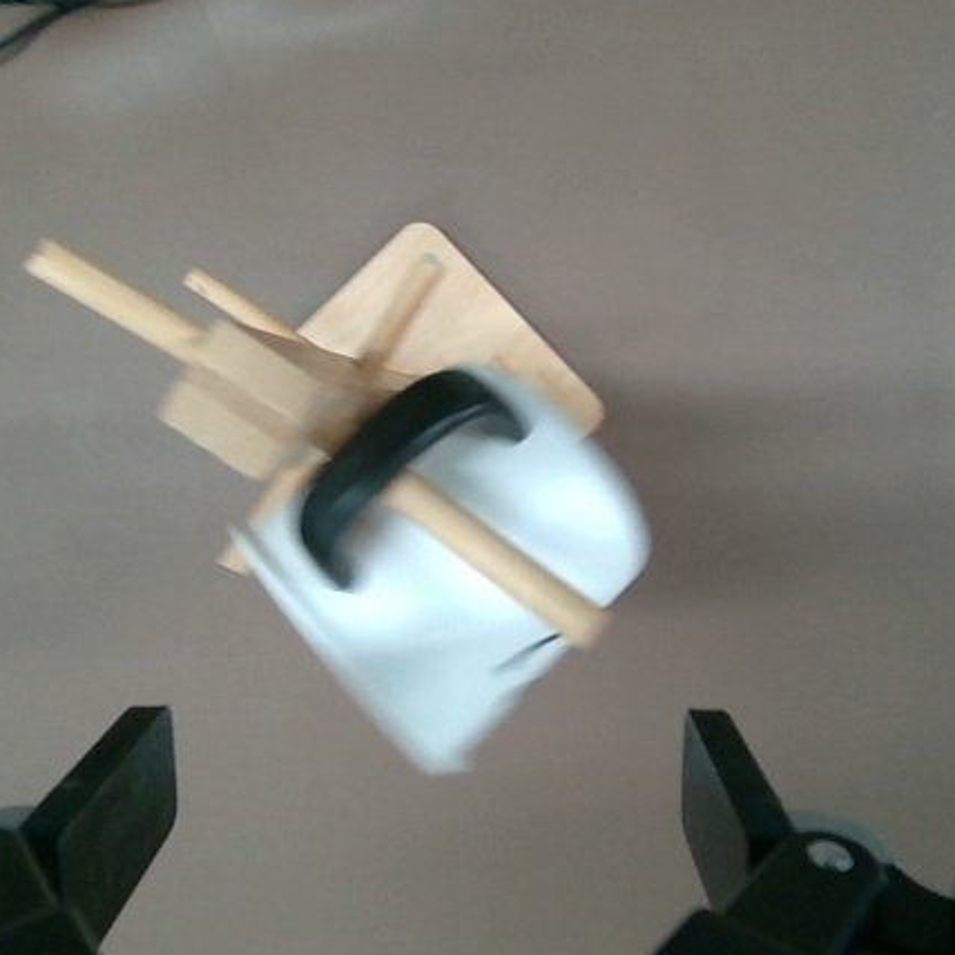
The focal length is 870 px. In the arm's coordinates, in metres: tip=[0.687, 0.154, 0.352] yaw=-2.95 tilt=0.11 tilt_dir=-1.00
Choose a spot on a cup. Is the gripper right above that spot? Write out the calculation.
Cup: at (458, 590)
Where the gripper would land: (459, 660)
Error right in the image: about 0.001 m
Error up in the image: about 0.021 m
Image right, in the arm's axes = (cos(yaw), sin(yaw)) = (cos(-2.95), sin(-2.95)) = (-0.982, -0.190)
Image up, in the arm's axes = (-sin(yaw), cos(yaw)) = (0.190, -0.982)
Move = error right * image right + error up * image up = 0.001 * (-0.982, -0.190) + 0.021 * (0.190, -0.982) = (0.003, -0.021) m
Goal = tip + move = (0.687, 0.154) + (0.003, -0.021) = (0.690, 0.133) m
Distance to move = sqrt(0.003^2 + (-0.021)^2) = 0.021 m
Lined up (within 0.02 m)? 0.021 >= 0.02, so no
